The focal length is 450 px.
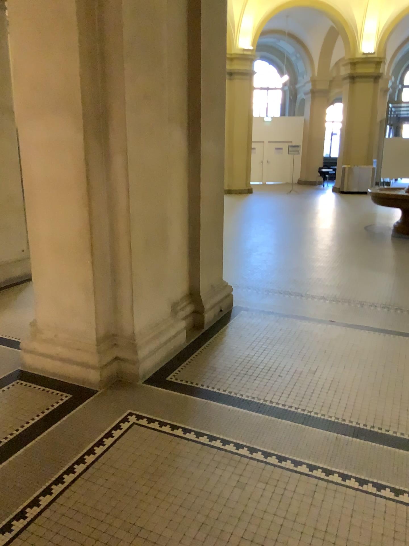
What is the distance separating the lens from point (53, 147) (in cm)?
289

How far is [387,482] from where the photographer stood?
216 centimetres

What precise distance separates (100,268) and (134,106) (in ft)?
3.54

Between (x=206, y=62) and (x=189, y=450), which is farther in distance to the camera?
(x=206, y=62)

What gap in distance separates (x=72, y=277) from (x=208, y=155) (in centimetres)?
165

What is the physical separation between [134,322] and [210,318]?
3.68 ft

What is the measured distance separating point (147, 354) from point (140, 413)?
0.57 meters

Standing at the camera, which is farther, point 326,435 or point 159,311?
point 159,311

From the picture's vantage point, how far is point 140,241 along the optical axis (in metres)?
3.09

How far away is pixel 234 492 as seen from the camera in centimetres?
211

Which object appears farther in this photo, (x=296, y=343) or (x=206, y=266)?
(x=206, y=266)

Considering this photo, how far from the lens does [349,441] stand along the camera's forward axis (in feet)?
8.13

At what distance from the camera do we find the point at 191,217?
3.97 metres

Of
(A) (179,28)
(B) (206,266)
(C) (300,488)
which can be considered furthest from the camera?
(B) (206,266)

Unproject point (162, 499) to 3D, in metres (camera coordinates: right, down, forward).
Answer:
(-0.19, 1.06, 2.07)

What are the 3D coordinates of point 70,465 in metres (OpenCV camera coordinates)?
(-0.67, 1.00, 2.28)

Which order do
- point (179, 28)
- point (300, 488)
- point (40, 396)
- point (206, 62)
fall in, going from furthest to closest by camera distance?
point (206, 62) > point (179, 28) > point (40, 396) > point (300, 488)

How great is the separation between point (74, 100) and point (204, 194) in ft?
5.08

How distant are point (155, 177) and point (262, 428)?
1.83 m

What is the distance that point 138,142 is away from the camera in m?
2.95

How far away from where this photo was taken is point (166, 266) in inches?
141

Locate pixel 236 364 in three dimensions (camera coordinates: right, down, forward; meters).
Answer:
(0.25, 0.74, 3.41)

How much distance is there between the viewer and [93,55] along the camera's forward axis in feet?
9.01
